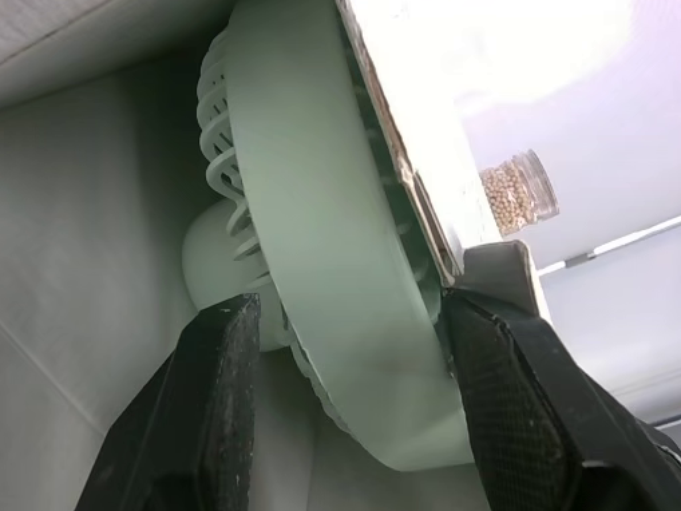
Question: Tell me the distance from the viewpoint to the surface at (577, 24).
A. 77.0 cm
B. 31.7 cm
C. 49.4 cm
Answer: A

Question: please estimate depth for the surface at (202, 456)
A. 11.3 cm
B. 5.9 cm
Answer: B

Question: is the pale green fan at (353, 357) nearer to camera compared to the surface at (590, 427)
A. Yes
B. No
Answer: B

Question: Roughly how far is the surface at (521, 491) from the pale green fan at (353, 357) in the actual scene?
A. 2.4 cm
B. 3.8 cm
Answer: B

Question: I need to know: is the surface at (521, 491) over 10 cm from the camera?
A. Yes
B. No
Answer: B

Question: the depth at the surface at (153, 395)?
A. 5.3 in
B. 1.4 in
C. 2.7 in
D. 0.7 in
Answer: C

